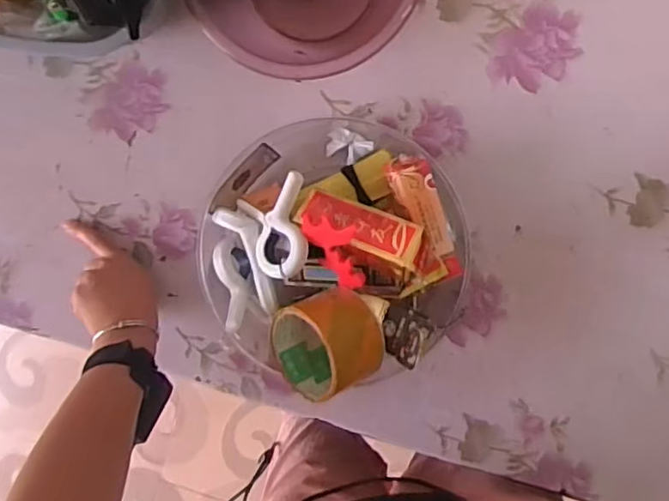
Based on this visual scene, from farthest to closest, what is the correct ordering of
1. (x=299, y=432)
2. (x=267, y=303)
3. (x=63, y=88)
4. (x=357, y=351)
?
(x=299, y=432), (x=63, y=88), (x=267, y=303), (x=357, y=351)

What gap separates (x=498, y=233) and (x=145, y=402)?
37.4cm

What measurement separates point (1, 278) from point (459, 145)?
511mm

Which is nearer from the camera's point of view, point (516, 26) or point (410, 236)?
point (410, 236)

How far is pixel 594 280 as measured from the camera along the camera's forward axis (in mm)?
612

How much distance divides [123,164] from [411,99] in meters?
0.308

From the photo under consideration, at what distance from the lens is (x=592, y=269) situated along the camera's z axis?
0.612 m

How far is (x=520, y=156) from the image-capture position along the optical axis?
0.611m

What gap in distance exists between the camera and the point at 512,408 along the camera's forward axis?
2.084 ft

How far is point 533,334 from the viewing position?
2.052 feet

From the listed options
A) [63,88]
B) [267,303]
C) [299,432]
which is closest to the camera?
[267,303]

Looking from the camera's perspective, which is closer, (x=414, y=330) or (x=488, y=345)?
(x=414, y=330)

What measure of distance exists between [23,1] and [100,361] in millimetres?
354

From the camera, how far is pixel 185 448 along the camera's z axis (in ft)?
4.586

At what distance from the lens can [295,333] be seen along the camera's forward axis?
1.938 feet

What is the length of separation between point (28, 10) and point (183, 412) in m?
0.984

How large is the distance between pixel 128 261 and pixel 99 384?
0.505 ft

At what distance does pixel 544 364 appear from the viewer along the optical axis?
62.8cm

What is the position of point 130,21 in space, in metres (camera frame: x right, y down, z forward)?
(-0.161, -0.181, 0.490)

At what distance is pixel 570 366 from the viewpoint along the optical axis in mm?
624

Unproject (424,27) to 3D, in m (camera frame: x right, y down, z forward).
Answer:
(0.089, -0.219, 0.611)

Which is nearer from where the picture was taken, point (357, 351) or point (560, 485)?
point (357, 351)

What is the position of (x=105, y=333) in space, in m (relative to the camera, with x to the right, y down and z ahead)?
(-0.217, 0.079, 0.588)
